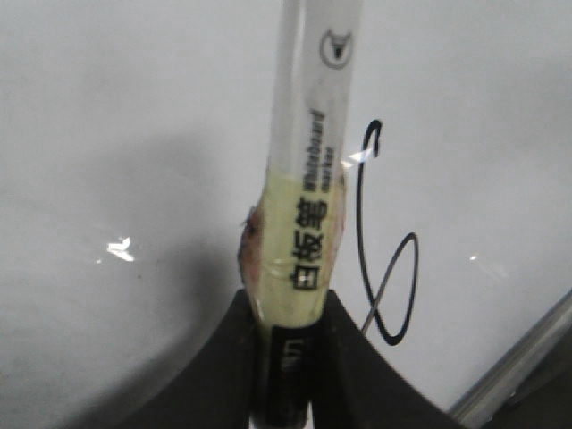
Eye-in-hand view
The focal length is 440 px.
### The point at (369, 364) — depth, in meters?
0.080

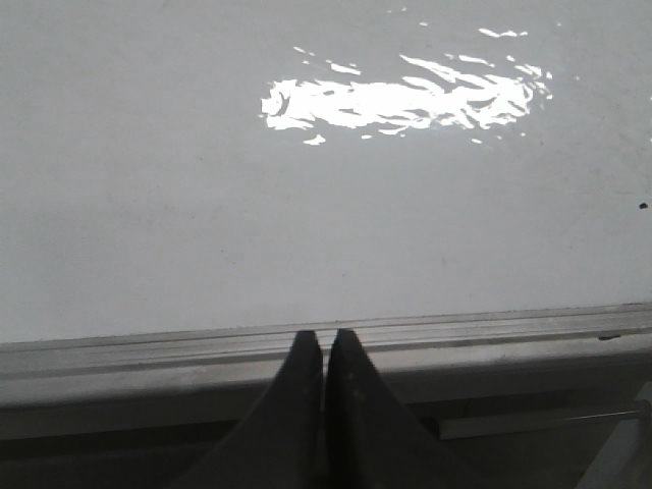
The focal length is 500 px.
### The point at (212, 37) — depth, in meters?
0.217

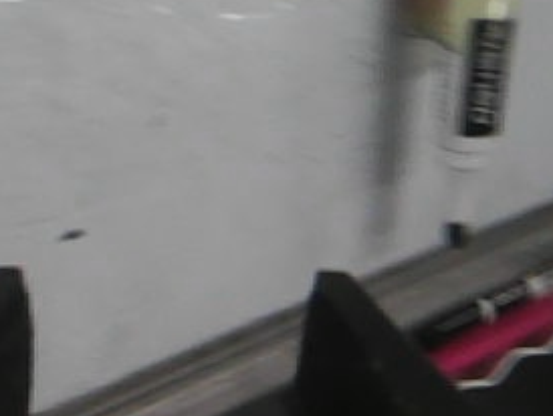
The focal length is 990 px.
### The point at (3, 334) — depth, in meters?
0.095

